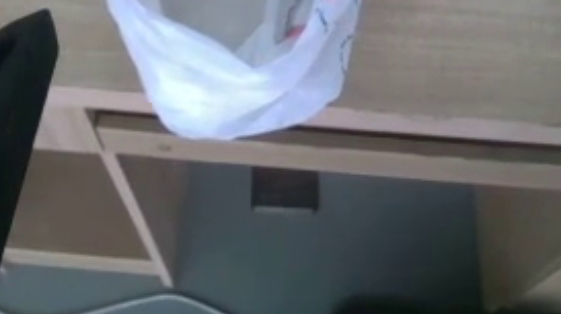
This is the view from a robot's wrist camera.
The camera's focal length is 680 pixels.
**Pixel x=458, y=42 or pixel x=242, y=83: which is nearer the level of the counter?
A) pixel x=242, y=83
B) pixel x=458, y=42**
B

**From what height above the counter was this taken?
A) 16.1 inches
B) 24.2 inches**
A

